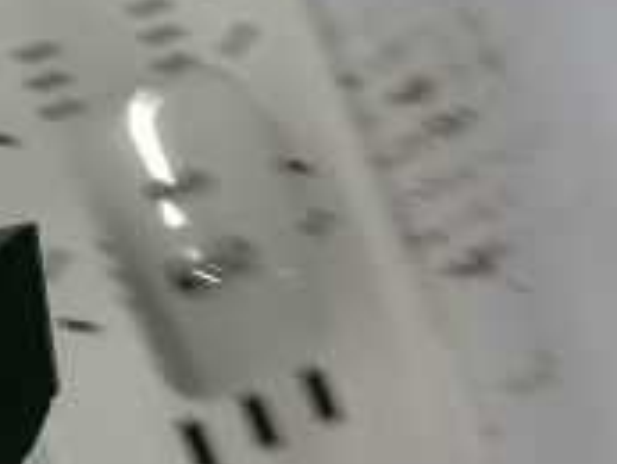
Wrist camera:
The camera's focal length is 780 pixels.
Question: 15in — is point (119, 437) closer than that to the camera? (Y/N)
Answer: Y

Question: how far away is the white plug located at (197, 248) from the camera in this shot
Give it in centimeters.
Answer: Maybe 16.2cm.

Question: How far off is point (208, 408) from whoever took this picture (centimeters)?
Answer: 16.2cm from the camera.

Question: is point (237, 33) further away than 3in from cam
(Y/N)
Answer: Y

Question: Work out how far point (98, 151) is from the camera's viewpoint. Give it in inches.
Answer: Depth: 6.3in.

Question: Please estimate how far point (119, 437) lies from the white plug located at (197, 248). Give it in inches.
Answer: Around 1.7in, point to point.

